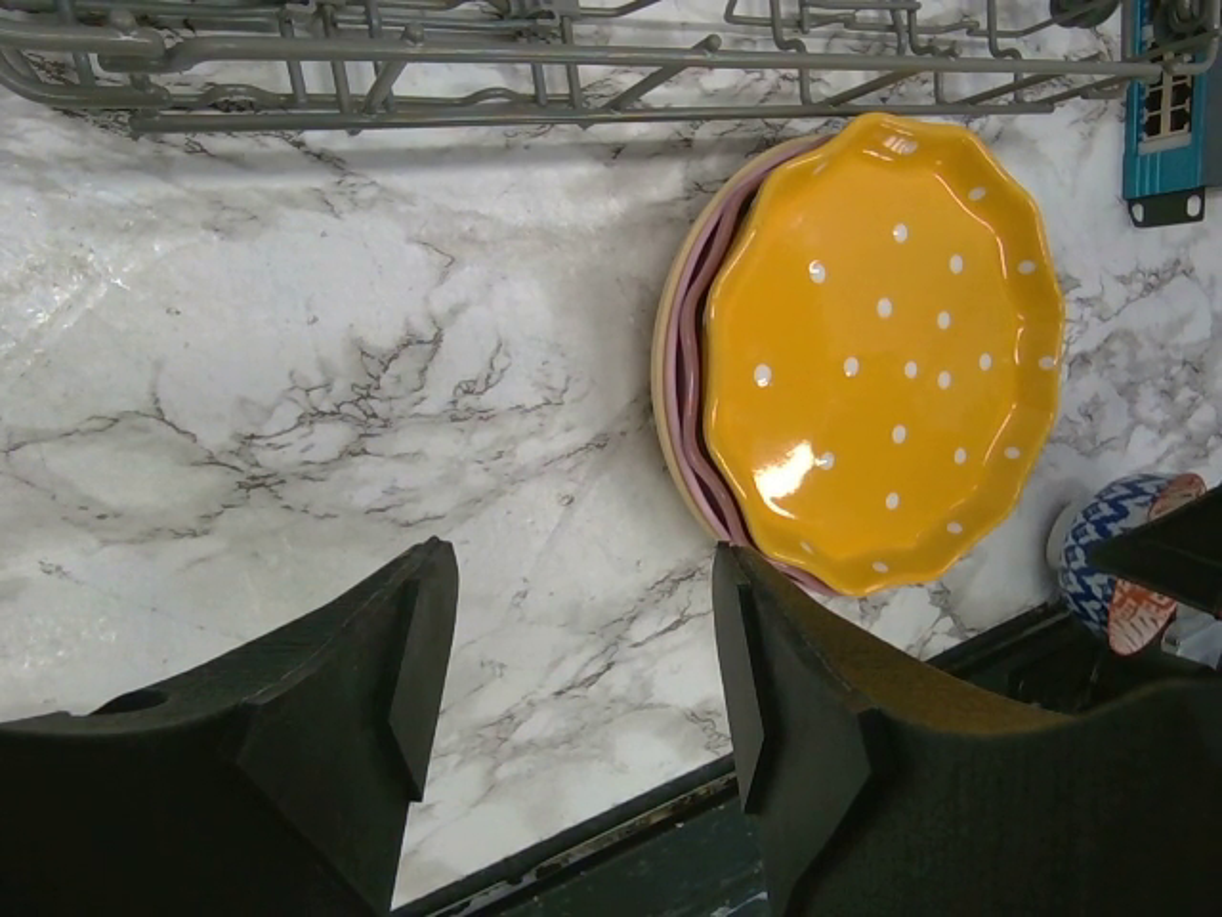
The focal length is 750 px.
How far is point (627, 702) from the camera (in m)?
0.343
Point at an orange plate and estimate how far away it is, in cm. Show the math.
Location: (884, 319)
Edges: (884, 115), (884, 585)
Size in pixels = 585 - 115 = 470 px
Physical size: about 19.2 cm
Distance from the camera = focal length * physical size / size in pixels = 750 * 19.2 / 470 = 30.6 cm
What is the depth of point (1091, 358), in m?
0.489
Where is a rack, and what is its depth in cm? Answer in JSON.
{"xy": [210, 65], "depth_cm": 23.0}
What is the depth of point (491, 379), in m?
0.289
